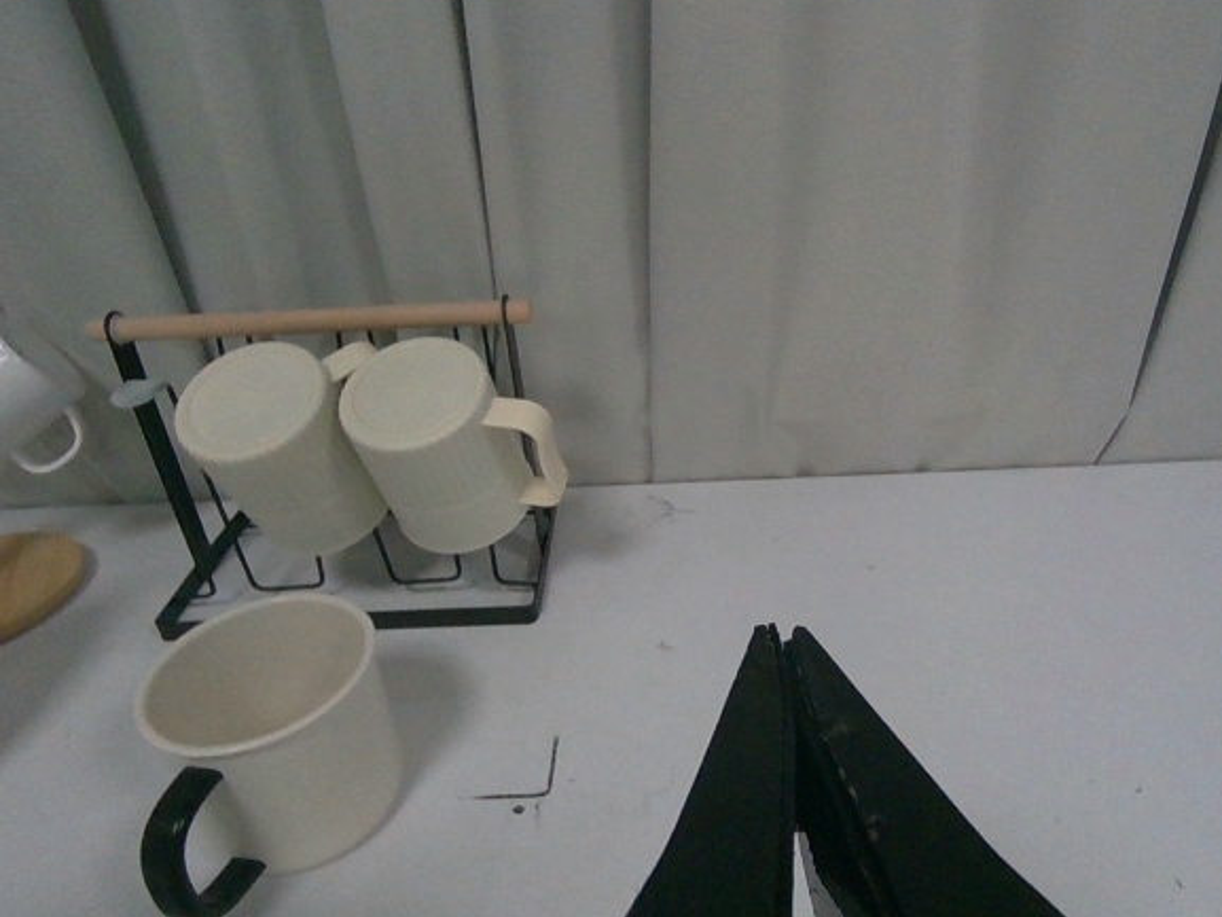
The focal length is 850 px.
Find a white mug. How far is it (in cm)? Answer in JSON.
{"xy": [257, 420], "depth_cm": 40.4}
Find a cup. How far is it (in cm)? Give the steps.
Location: (265, 697)
Edges: (228, 613), (283, 870)
Apparent size = √((283 − 228)² + (870 − 613)²) = 263 px
Real size ≈ 11.2 cm
Distance = focal length × real size / apparent size = 850 × 11.2 / 263 = 36.2 cm
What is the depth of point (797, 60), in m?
0.439
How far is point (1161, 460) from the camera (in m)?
0.642
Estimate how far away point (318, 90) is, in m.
0.445
